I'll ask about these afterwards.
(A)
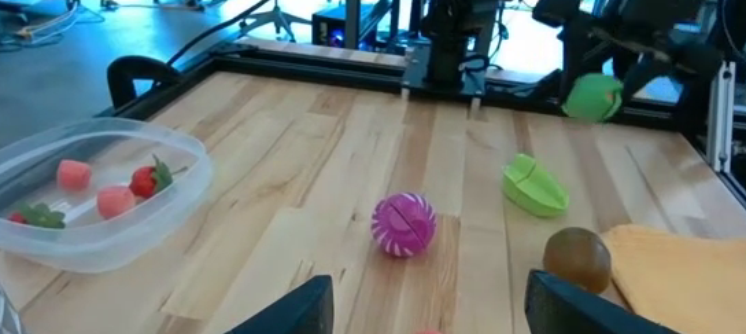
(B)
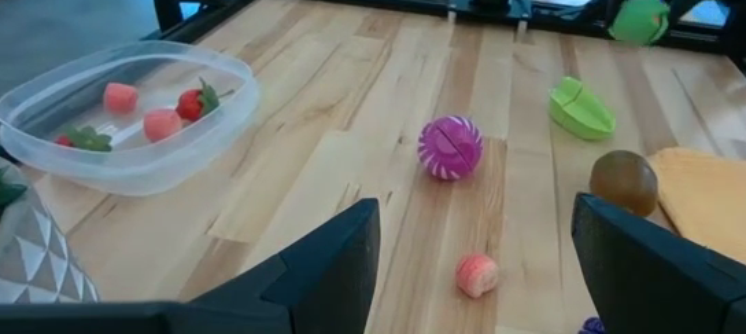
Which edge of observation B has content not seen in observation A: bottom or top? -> bottom
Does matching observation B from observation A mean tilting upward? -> no
